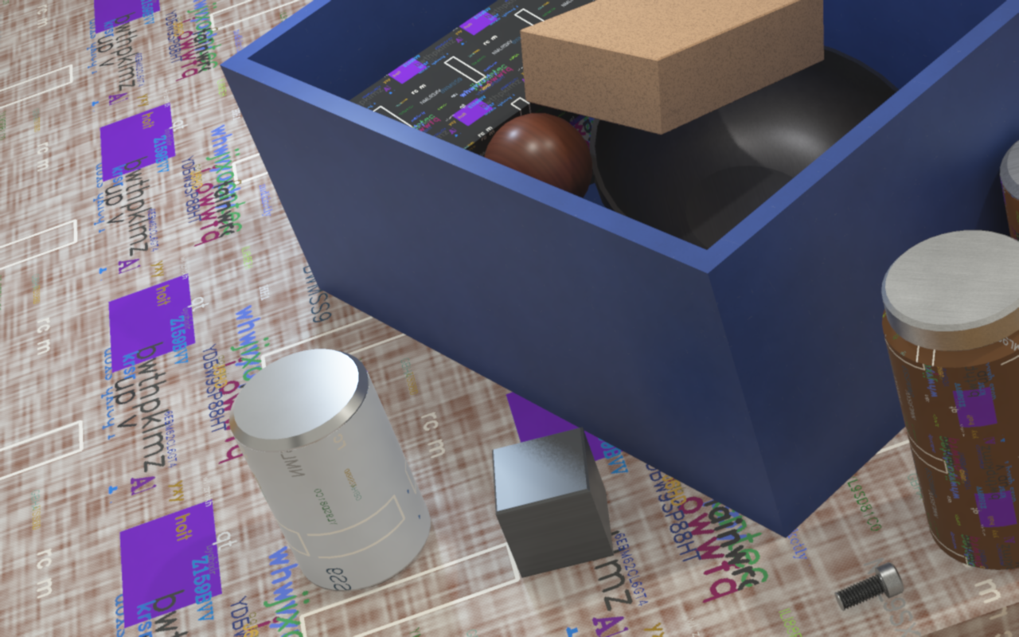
Checking: how far is pixel (435, 244) from pixel (638, 69)? Report lengths in inches. -> ~5.8 in
Is pixel (177, 196) at less than 100 in from the camera? Write 1 for yes and 0 for no. -> 1
Range to the block at pixel (552, 502)? Report lengths in inches. -> ~39.8 in
what is distance of the can at pixel (331, 469) to the camera
Report lengths in inches. -> ~40.0 in
How far from the camera would you say pixel (418, 103) is? Report lengths in inches. -> ~46.7 in
How far from the camera would you say pixel (463, 472) is? Report lengths in inches. -> ~44.0 in
